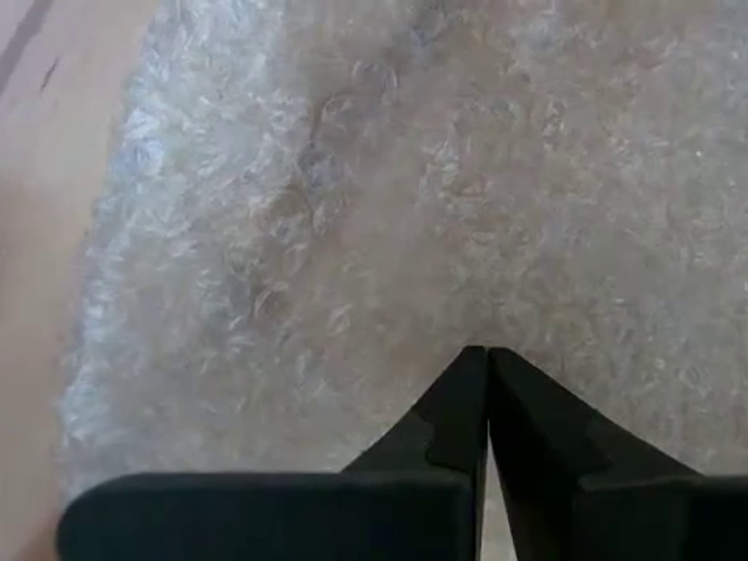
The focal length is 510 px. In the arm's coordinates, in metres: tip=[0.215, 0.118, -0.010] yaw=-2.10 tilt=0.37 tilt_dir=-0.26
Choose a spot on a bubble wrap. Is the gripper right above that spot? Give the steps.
Bubble wrap: pixel (605, 186)
Going straight down, the gripper lands at: (495, 372)
Gap right in the image ≈ 0.024 m
Gap up in the image ≈ 0.040 m
Image right, in the arm's axes = (cos(yaw), sin(yaw)) = (cos(-2.10), sin(-2.10)) = (-0.505, -0.863)
Image up, in the arm's axes = (-sin(yaw), cos(yaw)) = (0.863, -0.505)
Move = gap right · image right + gap up · image up = 0.024 · (-0.505, -0.863) + 0.040 · (0.863, -0.505) = (0.022, -0.041) m
Target = tip + move = (0.215, 0.118) + (0.022, -0.041) = (0.237, 0.077) m
Distance to move = √(0.022² + (-0.041)²) = 0.047 m
Lined up (within 0.02 m)? 0.047 ≥ 0.02, so no
